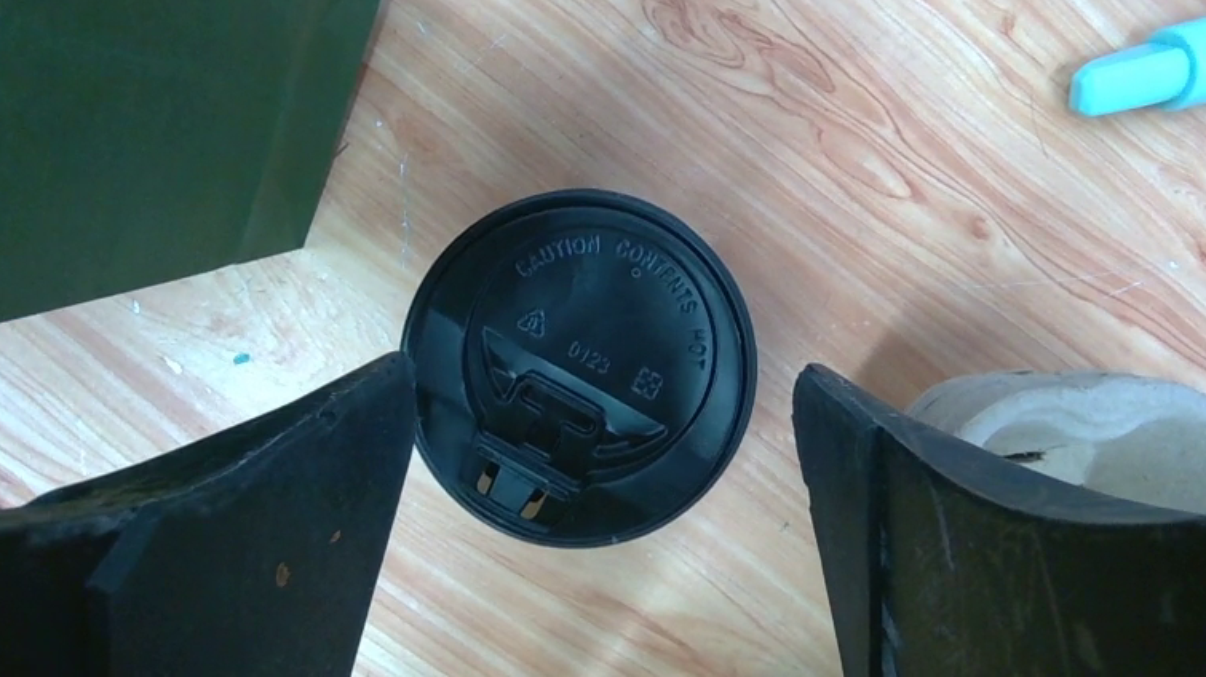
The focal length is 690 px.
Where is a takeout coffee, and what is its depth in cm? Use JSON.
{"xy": [580, 368], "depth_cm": 15.9}
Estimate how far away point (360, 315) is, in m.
0.261
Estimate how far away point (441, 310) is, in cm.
16.2
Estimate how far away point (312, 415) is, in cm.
10.6
